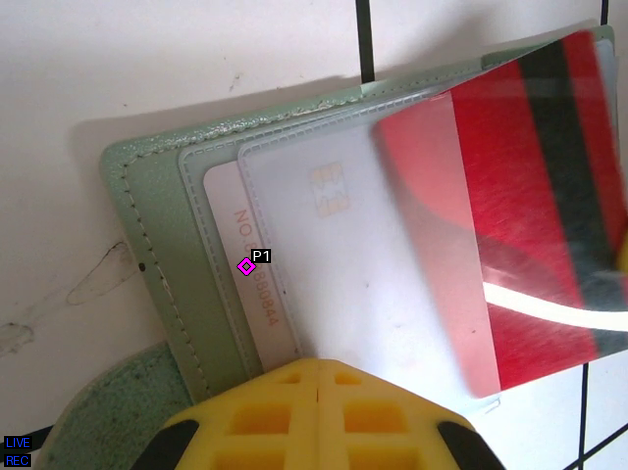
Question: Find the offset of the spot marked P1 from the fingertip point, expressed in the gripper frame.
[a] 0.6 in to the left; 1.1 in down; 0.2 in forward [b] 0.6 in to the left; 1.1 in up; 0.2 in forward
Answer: b

